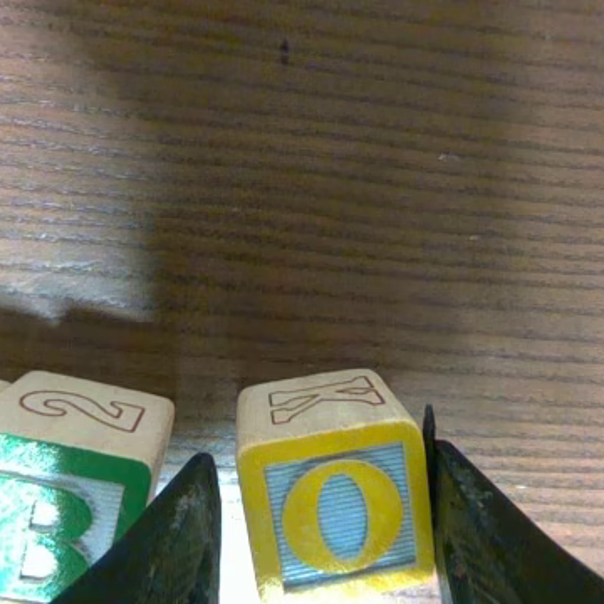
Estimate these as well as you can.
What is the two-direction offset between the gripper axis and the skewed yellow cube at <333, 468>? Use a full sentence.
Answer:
Lining the jaws up with the skewed yellow cube at <333, 468> requires a translation of 0.4 centimetres right and 1.1 centimetres up.
